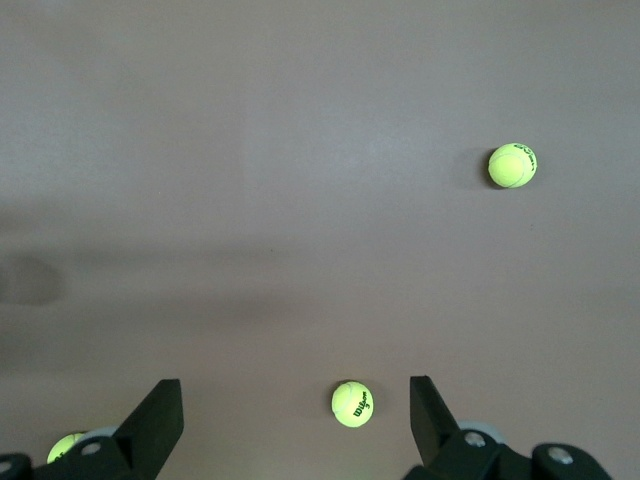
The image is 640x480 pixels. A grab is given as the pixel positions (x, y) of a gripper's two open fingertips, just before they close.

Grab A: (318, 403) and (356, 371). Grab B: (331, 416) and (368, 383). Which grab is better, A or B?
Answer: B

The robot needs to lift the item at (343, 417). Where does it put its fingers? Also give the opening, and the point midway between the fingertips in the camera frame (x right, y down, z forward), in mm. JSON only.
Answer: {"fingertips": [[325, 407], [377, 396]], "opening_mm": 87, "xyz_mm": [48, 262, 631]}

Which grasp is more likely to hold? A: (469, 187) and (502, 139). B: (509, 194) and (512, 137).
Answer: B

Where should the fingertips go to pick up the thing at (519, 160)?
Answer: [[508, 138], [510, 193]]

